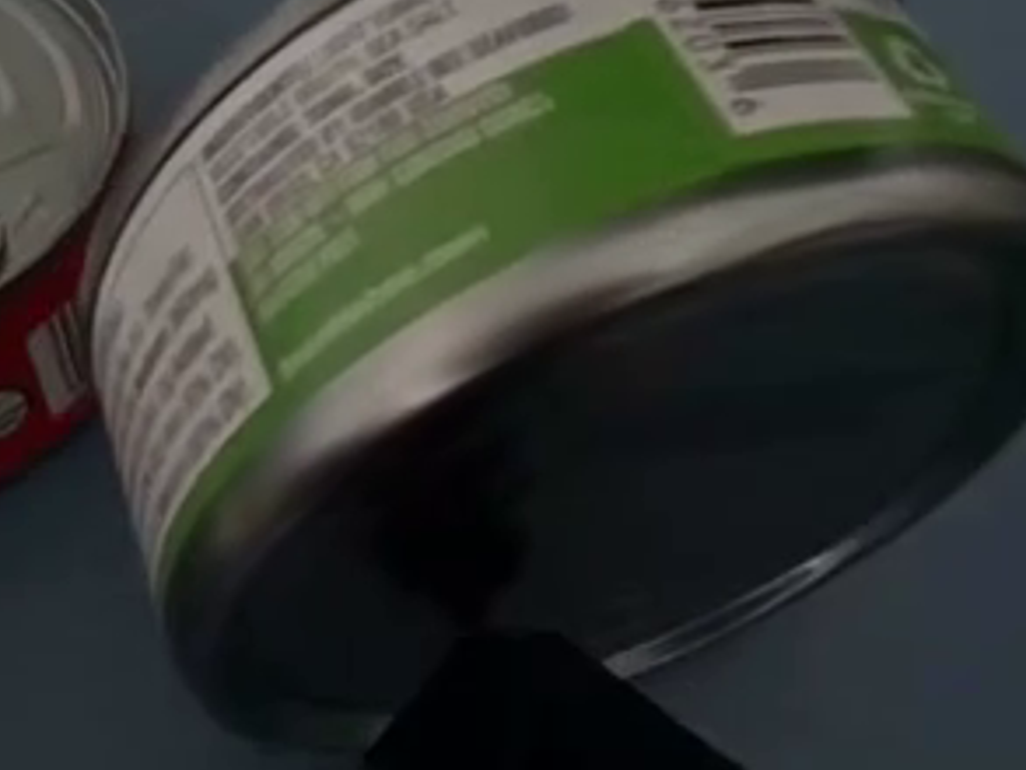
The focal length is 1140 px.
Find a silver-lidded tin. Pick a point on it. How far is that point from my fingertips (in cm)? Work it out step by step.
Where the fingertips would meet: pixel (532, 691), depth: about 11.0 cm
Silver-lidded tin: pixel (586, 274), depth: about 6.5 cm
Forward = object depth - fingertip depth = 6.5 - 11.0 = -4.5 cm
Right of the fingertips: about -0.1 cm
Down from the fingertips: about -3.2 cm
Total distance = sqrt(forward^2 + right^2 + down^2) = sqrt((-4.5)^2 + (-0.1)^2 + (-3.2)^2) = 5.5 cm
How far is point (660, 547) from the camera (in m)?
0.099
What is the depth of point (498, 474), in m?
0.076
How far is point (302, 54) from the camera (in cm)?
7.6
